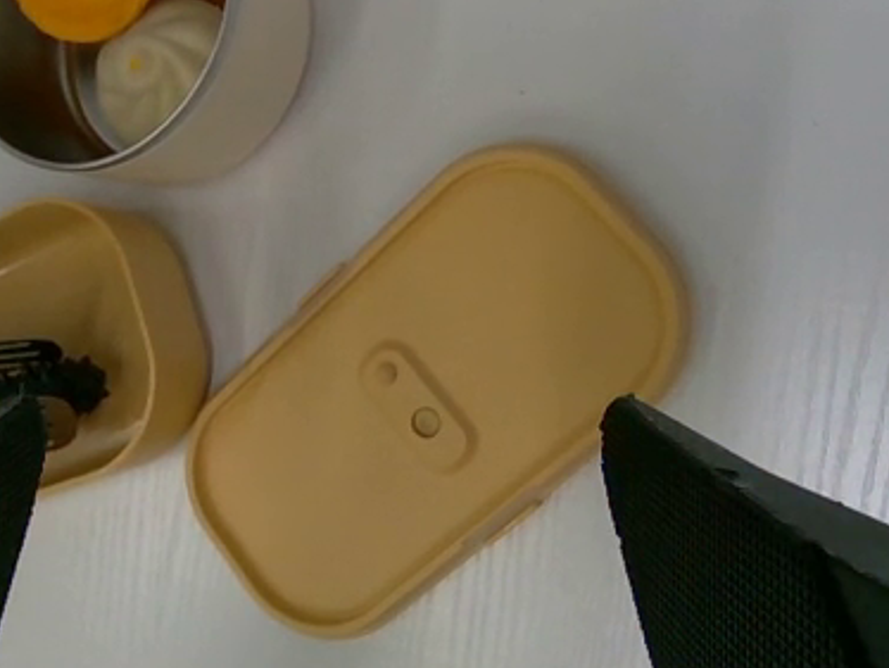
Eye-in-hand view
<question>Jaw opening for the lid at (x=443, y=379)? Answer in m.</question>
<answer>0.100</answer>
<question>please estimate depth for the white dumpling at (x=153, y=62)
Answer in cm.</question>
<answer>31.3</answer>
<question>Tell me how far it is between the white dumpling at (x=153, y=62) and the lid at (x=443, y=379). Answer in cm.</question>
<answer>14.3</answer>
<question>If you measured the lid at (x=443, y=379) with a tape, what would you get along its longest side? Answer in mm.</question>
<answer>184</answer>
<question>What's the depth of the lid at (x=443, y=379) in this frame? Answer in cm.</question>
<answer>30.8</answer>
